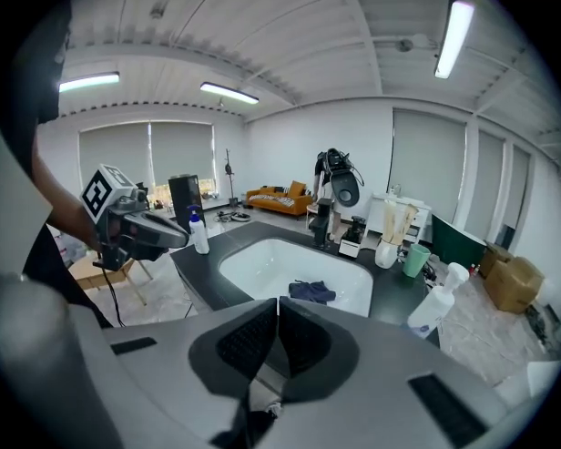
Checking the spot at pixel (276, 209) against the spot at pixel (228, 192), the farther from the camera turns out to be the spot at pixel (228, 192).
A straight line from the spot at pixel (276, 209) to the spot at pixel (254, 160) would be 1.94 meters long.
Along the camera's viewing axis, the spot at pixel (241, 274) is 0.46 meters out.
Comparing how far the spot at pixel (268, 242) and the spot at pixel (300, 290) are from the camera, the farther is the spot at pixel (268, 242).
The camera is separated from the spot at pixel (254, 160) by 4.06 meters.
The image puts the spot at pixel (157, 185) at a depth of 2.61 meters.
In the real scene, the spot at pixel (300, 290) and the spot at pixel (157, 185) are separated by 3.92 meters, point to point.
